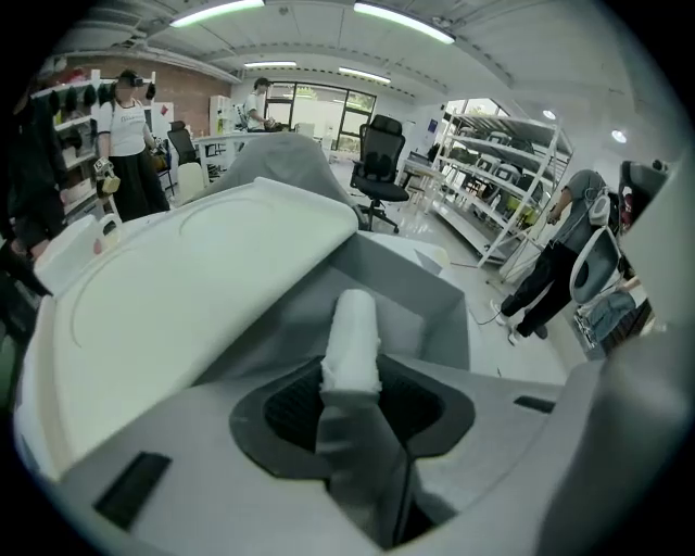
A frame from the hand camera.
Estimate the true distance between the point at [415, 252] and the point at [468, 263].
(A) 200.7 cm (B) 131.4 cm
A
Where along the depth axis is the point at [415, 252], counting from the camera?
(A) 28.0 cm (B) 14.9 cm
A
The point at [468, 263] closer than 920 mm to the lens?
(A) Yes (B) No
B
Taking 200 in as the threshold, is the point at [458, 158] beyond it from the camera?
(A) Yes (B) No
B
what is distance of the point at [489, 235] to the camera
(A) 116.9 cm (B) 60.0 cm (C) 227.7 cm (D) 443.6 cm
C
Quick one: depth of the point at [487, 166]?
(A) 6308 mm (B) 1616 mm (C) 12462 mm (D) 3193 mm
B
